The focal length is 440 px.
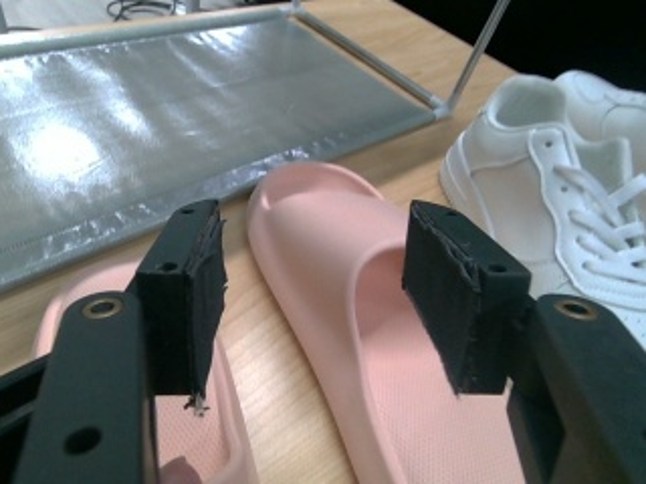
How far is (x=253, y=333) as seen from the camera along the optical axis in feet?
0.820

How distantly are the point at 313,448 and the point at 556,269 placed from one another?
0.541 feet

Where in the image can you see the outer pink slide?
[206,424]

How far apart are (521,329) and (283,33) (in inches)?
20.45

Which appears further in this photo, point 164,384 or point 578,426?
point 164,384

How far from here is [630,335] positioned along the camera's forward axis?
0.071m

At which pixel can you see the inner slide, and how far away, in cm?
(344, 263), 20.8 cm

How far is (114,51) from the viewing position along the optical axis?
0.405m

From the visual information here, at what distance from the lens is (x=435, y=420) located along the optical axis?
8.30 inches

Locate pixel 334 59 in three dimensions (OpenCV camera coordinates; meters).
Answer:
(0.012, -0.211, 0.505)

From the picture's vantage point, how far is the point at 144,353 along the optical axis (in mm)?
63

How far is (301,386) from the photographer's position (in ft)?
0.777

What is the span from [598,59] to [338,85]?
1.456 feet

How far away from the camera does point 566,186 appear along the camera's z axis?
269 millimetres

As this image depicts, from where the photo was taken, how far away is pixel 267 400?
22.7cm

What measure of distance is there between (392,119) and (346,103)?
0.049 metres

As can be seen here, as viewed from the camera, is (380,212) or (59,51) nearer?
(380,212)

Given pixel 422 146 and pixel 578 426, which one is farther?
pixel 422 146

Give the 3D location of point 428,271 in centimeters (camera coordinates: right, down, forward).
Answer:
(2.4, 0.7, 10.3)
